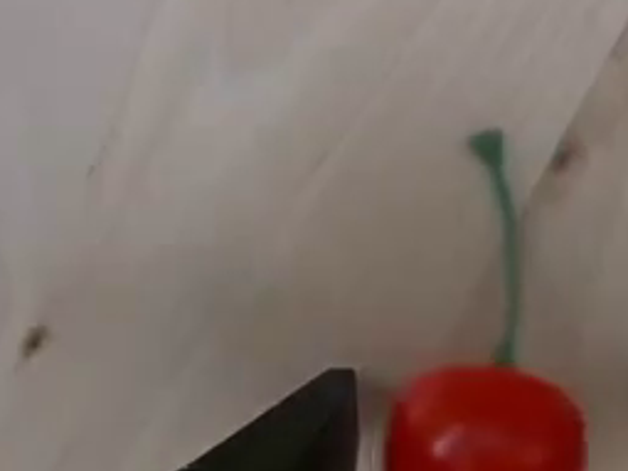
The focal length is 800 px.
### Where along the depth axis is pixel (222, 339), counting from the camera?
0.111 m from the camera.

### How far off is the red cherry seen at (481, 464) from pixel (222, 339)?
It's about 0.039 m.

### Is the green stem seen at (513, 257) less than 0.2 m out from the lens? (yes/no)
Yes.

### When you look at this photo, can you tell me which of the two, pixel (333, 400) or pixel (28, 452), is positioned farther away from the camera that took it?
Looks like pixel (28, 452).

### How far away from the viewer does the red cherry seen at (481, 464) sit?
Around 0.092 m.

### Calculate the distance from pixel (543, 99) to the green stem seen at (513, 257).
About 0.022 m.

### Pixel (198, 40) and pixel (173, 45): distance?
About 0.003 m, straight-line.

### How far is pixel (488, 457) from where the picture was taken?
About 0.093 m from the camera.

